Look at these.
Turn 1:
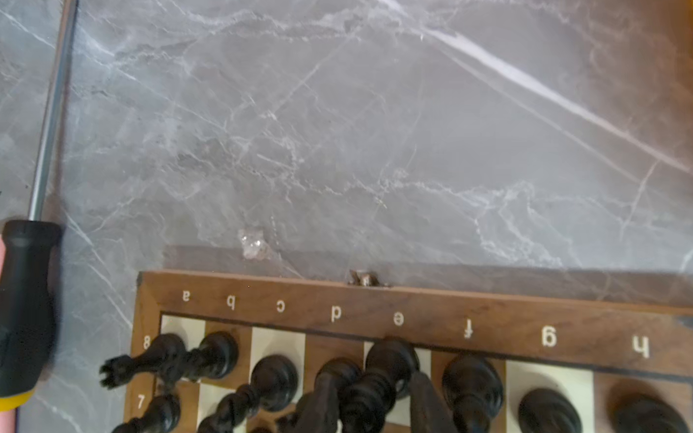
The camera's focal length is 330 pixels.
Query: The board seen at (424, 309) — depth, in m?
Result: 0.121 metres.
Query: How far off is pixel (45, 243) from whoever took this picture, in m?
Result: 0.213 metres.
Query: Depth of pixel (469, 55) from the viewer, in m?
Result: 0.136 metres.
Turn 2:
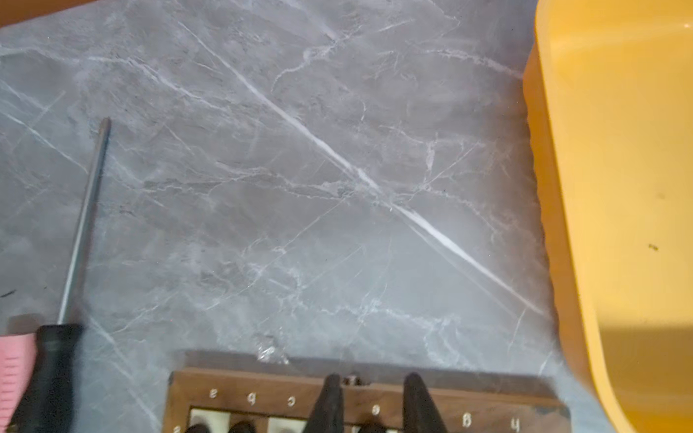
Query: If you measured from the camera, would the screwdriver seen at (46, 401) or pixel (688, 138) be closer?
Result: Pixel (688, 138).
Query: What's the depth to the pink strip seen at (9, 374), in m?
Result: 0.253 metres.
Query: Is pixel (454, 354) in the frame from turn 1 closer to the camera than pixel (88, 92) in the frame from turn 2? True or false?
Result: True.
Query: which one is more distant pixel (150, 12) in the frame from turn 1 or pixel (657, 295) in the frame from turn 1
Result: Pixel (150, 12) in the frame from turn 1.
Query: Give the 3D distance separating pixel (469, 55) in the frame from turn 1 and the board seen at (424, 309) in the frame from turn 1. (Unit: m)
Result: 0.101 metres.
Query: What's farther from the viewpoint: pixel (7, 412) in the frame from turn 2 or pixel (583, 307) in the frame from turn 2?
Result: Pixel (7, 412) in the frame from turn 2.
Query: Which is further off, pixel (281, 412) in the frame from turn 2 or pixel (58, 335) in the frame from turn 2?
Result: Pixel (58, 335) in the frame from turn 2.
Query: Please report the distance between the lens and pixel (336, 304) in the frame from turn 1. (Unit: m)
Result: 0.135 metres.
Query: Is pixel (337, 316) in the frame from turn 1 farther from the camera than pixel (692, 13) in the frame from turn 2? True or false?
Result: False.
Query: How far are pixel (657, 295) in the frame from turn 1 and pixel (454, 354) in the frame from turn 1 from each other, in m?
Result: 0.073 metres.
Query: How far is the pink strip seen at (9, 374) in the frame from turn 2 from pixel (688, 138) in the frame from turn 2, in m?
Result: 0.476 metres.
